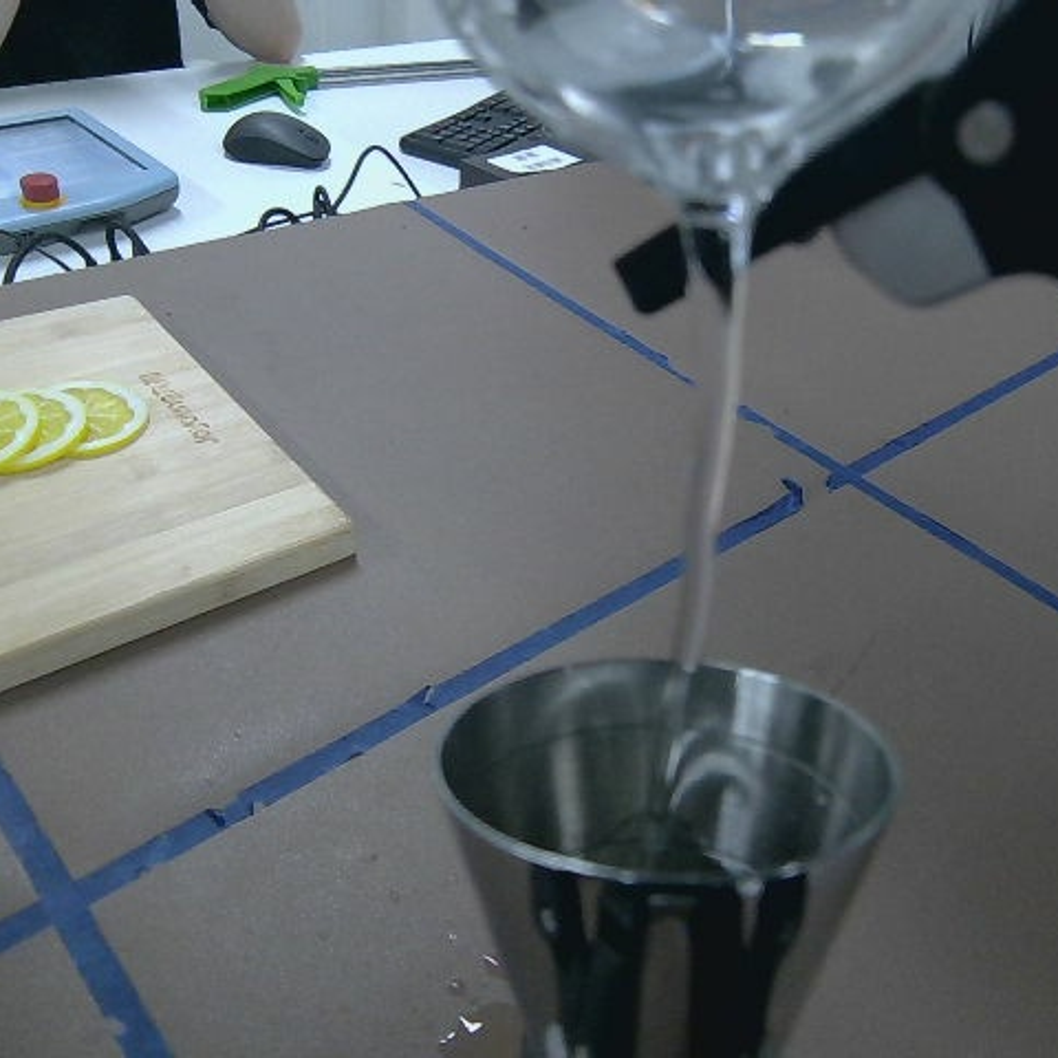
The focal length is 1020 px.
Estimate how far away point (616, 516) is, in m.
0.480
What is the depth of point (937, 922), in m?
0.329
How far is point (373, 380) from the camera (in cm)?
55.1
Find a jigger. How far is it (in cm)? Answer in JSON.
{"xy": [666, 827], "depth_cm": 13.0}
